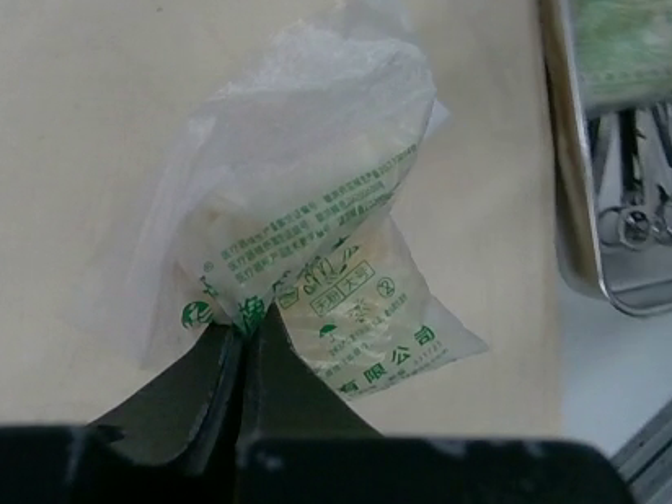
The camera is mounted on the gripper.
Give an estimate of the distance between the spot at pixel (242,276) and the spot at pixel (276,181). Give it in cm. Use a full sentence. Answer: distance from the spot at pixel (242,276) to the spot at pixel (276,181) is roughly 2.1 centimeters
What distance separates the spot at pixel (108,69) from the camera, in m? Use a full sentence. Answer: Looking through the camera, the spot at pixel (108,69) is about 0.328 meters away.
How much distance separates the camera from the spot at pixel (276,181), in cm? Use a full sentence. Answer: Relative to the camera, the spot at pixel (276,181) sits at a depth of 12.8 centimeters.
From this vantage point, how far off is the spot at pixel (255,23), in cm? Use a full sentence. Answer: The spot at pixel (255,23) lies at roughly 35.0 centimeters from the camera.
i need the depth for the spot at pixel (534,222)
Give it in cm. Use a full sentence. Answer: The estimated depth of the spot at pixel (534,222) from the camera is 40.4 centimeters.
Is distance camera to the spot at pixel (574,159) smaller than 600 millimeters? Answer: Yes.
